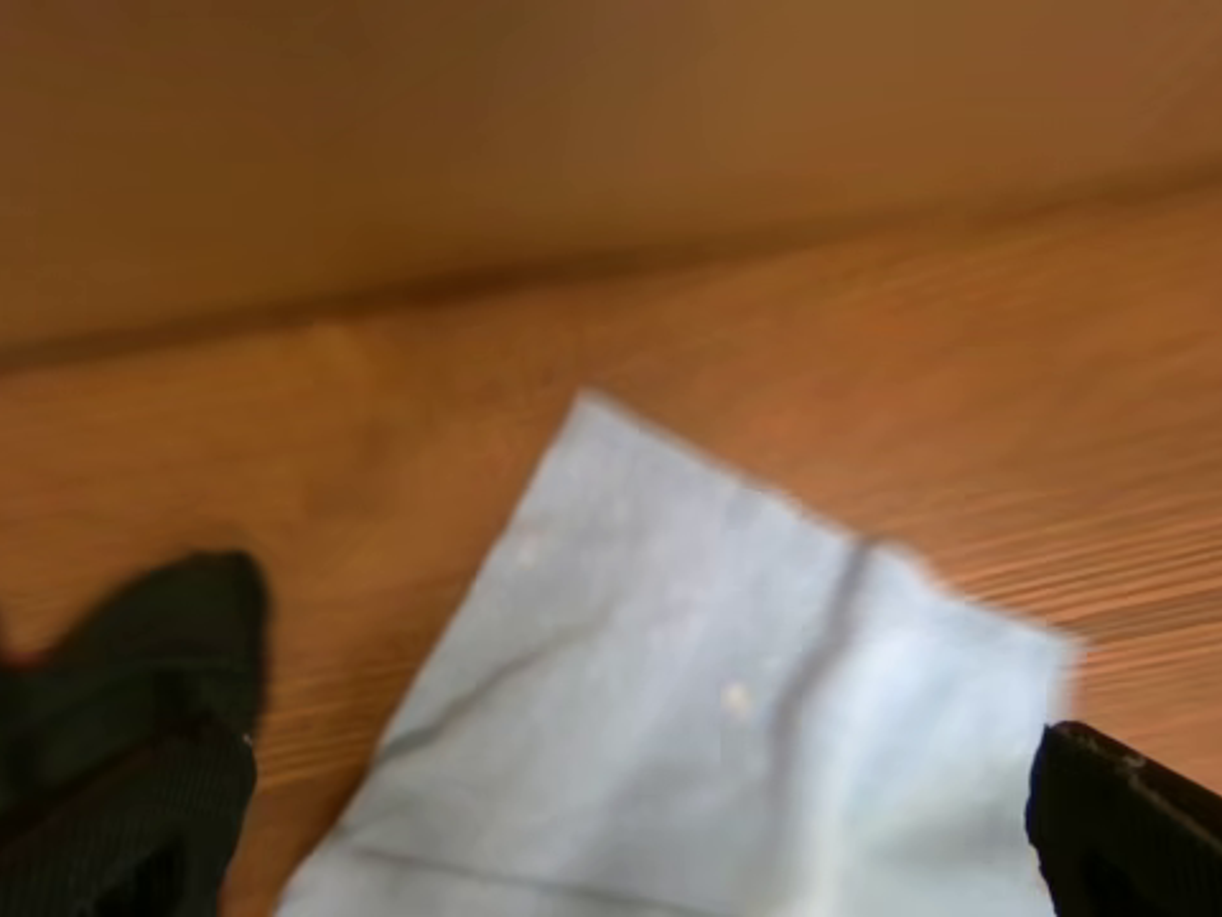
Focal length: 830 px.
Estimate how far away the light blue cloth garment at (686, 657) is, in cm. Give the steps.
Actual size ≈ 22.4 cm
Edges: (431, 657), (1073, 657)
Size in pixels = 1073 - 431 = 642 px
Depth = focal length × actual size / size in pixels = 830 × 22.4 / 642 = 29.0 cm
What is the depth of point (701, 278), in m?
0.333
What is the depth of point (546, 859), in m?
0.268
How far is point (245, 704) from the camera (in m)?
0.277
